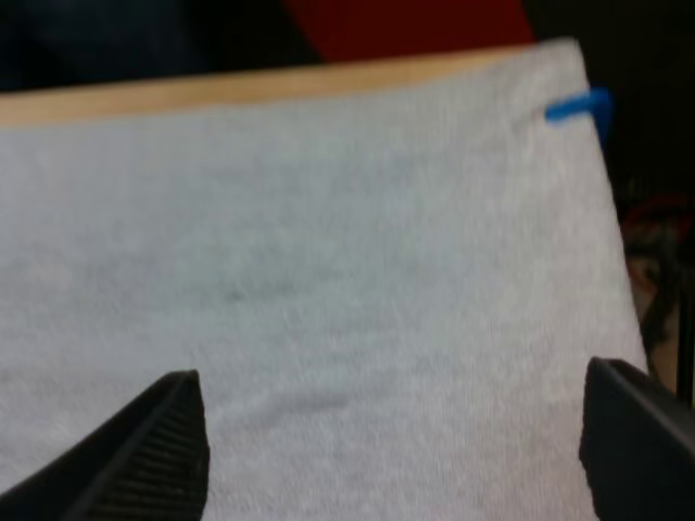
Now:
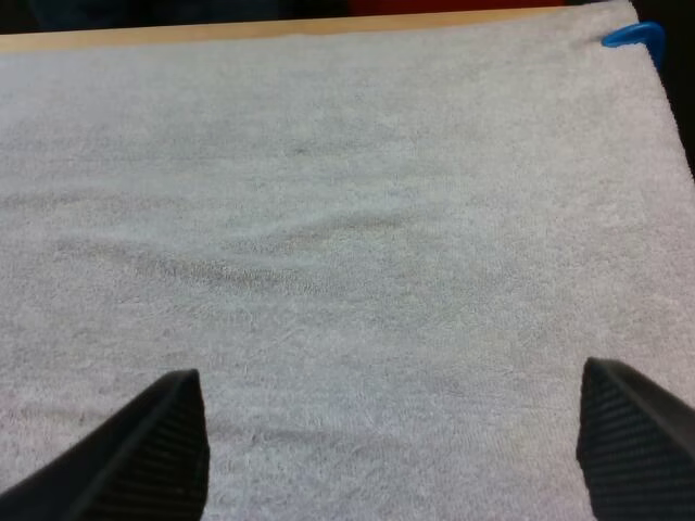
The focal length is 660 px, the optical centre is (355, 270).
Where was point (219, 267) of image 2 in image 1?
hidden
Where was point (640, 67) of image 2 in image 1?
[585, 157]
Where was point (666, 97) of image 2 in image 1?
[612, 200]
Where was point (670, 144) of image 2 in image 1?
[615, 279]
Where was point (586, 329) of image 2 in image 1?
out of view
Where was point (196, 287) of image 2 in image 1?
hidden
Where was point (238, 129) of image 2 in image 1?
[165, 265]
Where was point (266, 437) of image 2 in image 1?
out of view
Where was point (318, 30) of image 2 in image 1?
[236, 100]
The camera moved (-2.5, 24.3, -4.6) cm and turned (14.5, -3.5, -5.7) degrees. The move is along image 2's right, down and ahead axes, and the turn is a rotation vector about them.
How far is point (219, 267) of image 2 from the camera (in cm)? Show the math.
Match in image 1: hidden, so can't triangulate
Depth by eye ≈ 46.4 cm
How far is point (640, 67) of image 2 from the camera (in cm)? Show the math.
Match in image 1: (585, 157)
Lens distortion: small
Without the rotation = (585, 157) rotated by (-14.5, 3.5, 5.7) degrees = (632, 350)
Shift in y = 350 − 67 = 283 px
Pixels from centre = 350 − 270 = 80 px
Depth = (focal length × move down − pixels from centre × move ahead) ÷ shift = (660 × 24.3 − 80 × (-4.6)) ÷ 283 = (16038 − (-368)) ÷ 283 = 16406 ÷ 283 = 58.0 cm
